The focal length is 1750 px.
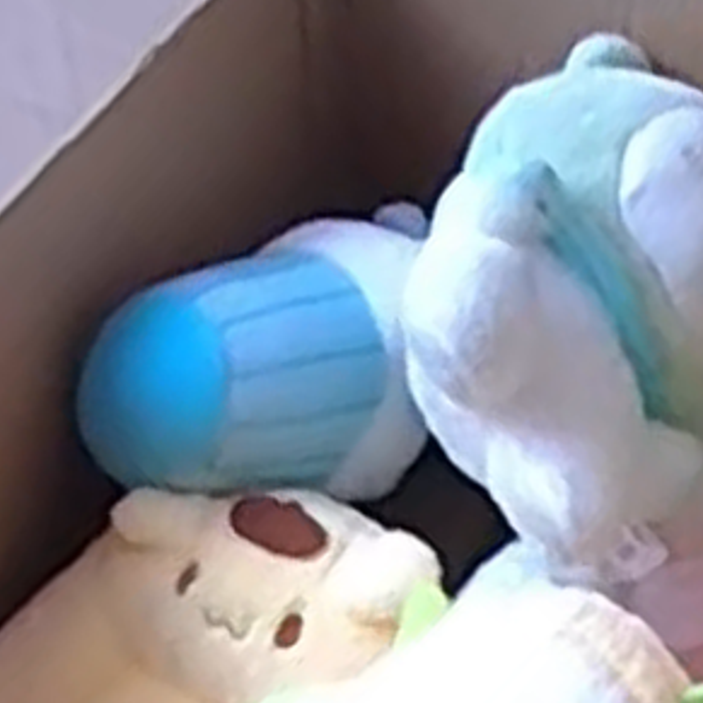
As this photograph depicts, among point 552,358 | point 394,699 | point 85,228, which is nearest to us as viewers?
point 394,699

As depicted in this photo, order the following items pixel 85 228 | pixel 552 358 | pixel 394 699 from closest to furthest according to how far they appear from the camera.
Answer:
pixel 394 699
pixel 552 358
pixel 85 228

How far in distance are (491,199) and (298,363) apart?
0.10 meters

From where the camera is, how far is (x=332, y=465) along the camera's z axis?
28.23 inches

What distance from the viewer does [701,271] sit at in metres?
0.65

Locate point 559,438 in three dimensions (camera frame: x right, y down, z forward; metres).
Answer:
(0.073, 0.031, 0.622)

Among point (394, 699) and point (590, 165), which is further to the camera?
point (590, 165)

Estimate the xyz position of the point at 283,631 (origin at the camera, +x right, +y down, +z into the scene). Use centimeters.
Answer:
(-2.5, 10.5, 65.3)

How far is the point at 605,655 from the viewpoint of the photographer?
0.52 meters

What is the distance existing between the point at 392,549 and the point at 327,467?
0.07 meters

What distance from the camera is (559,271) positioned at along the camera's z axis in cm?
63.3

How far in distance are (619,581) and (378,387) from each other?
121 mm

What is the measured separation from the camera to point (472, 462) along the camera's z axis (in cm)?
63.4

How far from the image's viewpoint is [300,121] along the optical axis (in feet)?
2.49

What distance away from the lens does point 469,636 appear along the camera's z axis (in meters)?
0.55

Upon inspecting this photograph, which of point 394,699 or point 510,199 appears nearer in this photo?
point 394,699

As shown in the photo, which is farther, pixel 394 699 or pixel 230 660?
pixel 230 660

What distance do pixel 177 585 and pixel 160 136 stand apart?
18.0cm

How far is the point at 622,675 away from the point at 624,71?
27.1 centimetres

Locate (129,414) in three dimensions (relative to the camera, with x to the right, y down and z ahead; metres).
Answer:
(-0.087, 0.025, 0.685)

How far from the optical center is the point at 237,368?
0.66 meters

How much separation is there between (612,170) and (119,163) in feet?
0.63

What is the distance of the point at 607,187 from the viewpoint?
2.128ft
